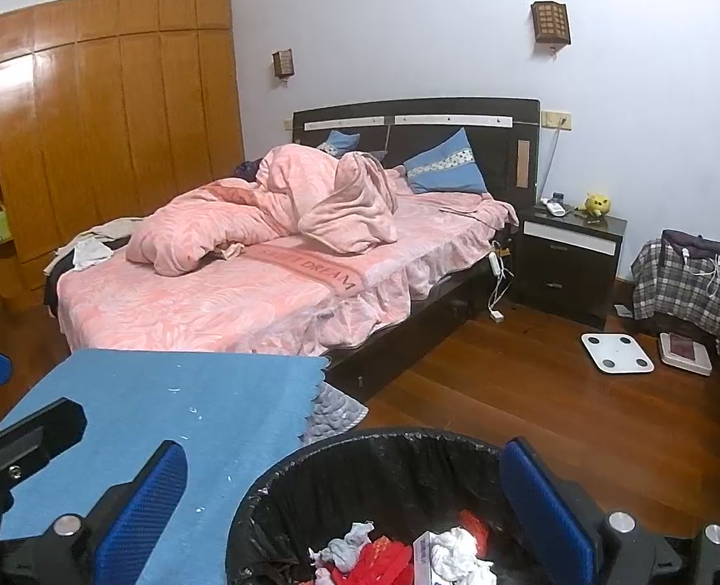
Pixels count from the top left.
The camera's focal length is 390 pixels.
The spot at pixel <625, 249> has a depth from the camera of 169.3 centimeters.
Measured from the camera, the farther of the spot at pixel <605, 151> and the spot at pixel <427, 433> is the spot at pixel <605, 151>.
The direct distance between the spot at pixel <414, 423> and the spot at pixel <318, 225> works out to 70.2 centimeters.
